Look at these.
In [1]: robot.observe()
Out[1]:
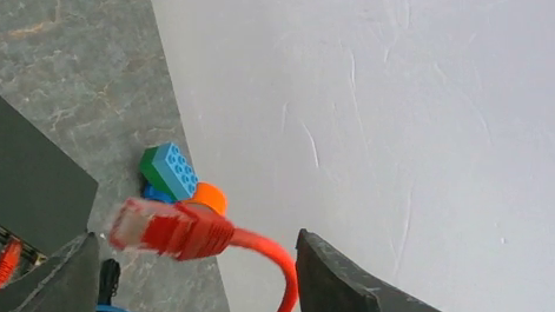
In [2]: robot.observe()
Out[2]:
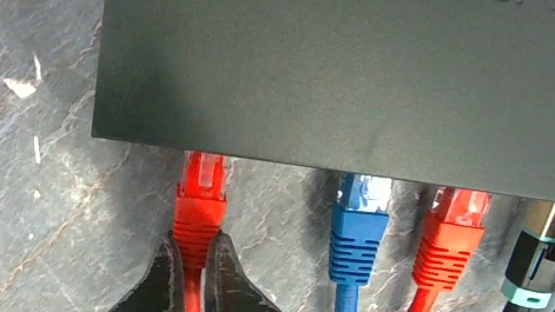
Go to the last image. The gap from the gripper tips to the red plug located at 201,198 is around 0.9 in.
